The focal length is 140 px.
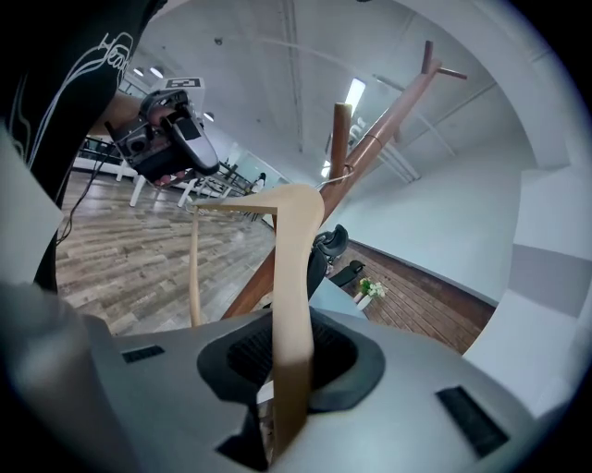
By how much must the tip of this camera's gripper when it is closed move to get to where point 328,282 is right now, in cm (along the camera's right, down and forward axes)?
(35.3, 40.5, 130.2)

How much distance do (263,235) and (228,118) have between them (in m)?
4.503

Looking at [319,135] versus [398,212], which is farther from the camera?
[319,135]

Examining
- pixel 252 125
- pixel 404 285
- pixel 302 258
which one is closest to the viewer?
pixel 302 258

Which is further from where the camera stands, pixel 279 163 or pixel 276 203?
pixel 279 163

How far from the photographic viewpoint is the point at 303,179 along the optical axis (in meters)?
5.111

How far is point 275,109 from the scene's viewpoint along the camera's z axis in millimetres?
3254

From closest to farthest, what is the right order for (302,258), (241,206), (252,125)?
(302,258), (241,206), (252,125)

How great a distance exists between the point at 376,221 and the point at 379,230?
0.373m

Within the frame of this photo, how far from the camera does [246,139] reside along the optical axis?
14.093 feet

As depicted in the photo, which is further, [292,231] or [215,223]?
[215,223]

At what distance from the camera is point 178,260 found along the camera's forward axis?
3.821 ft

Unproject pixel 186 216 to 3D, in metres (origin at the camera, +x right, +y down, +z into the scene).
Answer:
(-1.756, -0.354, 1.897)

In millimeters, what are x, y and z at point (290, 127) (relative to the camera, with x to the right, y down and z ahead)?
(-156, -3544, 3736)

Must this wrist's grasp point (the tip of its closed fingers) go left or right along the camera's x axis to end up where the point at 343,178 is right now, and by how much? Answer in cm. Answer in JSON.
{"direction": "right", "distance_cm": 6.7}

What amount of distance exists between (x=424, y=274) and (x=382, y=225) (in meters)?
1.157

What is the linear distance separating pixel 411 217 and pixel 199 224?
304.9cm

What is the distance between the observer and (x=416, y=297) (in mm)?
850

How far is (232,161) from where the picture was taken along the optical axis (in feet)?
15.420

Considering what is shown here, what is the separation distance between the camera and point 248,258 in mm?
2302

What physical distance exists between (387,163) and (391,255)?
1604mm

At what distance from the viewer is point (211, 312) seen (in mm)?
1002

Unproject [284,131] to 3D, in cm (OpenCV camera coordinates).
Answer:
(-40.1, -377.7, 421.0)

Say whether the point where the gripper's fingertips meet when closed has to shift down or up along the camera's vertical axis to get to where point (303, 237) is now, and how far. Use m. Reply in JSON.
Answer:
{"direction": "up", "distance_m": 0.054}

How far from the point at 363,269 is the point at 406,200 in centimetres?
121.8

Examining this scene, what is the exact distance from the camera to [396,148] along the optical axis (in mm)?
1872

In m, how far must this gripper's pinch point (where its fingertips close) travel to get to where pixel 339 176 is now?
0.152
